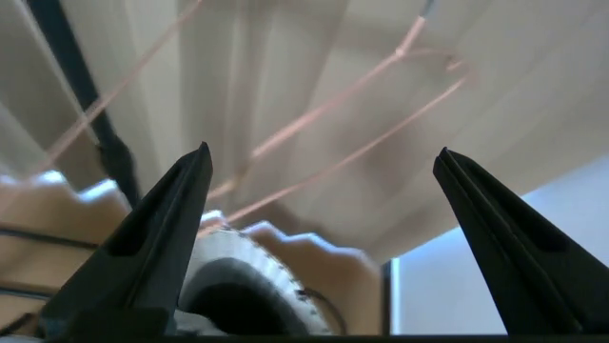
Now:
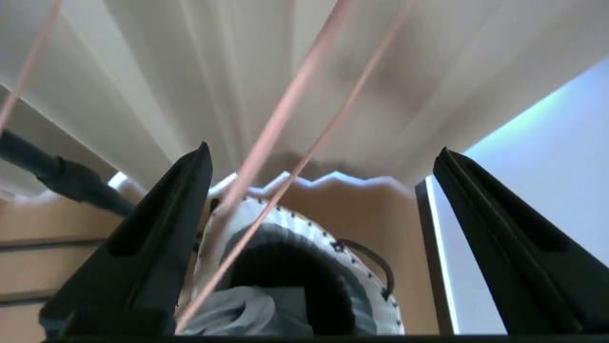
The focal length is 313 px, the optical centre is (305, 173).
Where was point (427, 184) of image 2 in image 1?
[392, 265]
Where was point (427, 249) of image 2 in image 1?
[381, 329]
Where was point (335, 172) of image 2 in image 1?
[311, 234]
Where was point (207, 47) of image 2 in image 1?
[239, 94]
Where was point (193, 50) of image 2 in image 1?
[227, 94]
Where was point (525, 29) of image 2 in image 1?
[490, 148]
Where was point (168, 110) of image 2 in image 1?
[185, 135]
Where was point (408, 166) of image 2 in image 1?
[378, 244]
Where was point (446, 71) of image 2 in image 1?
[425, 166]
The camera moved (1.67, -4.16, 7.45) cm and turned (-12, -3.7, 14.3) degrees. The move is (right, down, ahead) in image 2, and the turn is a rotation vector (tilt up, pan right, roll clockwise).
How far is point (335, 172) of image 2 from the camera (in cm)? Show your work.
In image 1: (311, 234)
Lens distortion: small
With the camera's turn undone = (311, 234) rotated by (12, 3.7, -14.3) degrees = (337, 163)
Shift in y = 163 − 172 = -9 px, too small to triangulate
Depth by eye ≈ 115.3 cm
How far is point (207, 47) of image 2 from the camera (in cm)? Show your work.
In image 1: (239, 94)
Lens distortion: small
With the camera's turn undone = (239, 94) rotated by (12, 3.7, -14.3) degrees = (229, 40)
Shift in x = 229 − 207 = 22 px
Pixels from centre = 229 − 305 = -76 px
Depth = (focal length × move right − pixels from centre × move ahead) ÷ shift = (313 × 1.67 − (-76) × 7.45) ÷ 22 = (522.71 − (-566.2)) ÷ 22 = 1088.91 ÷ 22 = 49.5 cm
